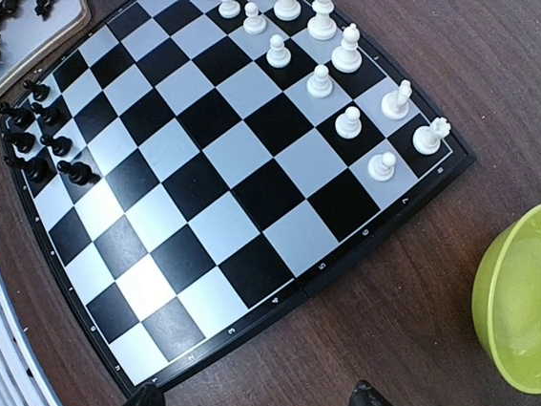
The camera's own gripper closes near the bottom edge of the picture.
How far does the yellow-green bowl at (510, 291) sit to either side of the jaws?
[A] right by 18 cm
[B] left by 18 cm
A

With 20 cm more along my pointing direction, would I still be short of the black pawn at (80, 172)?
[A] Yes
[B] No
B

Shift the hand to face the black pawn at (80, 172): how much over and up or down?
[A] left by 12 cm / up by 4 cm
[B] right by 12 cm / down by 4 cm
[C] right by 12 cm / up by 4 cm
[D] left by 12 cm / down by 4 cm
A

After going 4 cm forward, am I still short of the yellow-green bowl?
[A] Yes
[B] No
A

The board at (229, 204): how far in front of the fingers, along the direction the hand points?
[A] 54 cm
[B] 115 cm
[C] 25 cm
[D] 12 cm
D

Would you say the board at (229, 204) is left or right of the gripper?
[A] left
[B] right
A

Measure how far the board at (229, 204) sits above or below the gripper's centerline in the wrist view.
[A] down by 2 cm
[B] up by 2 cm
B

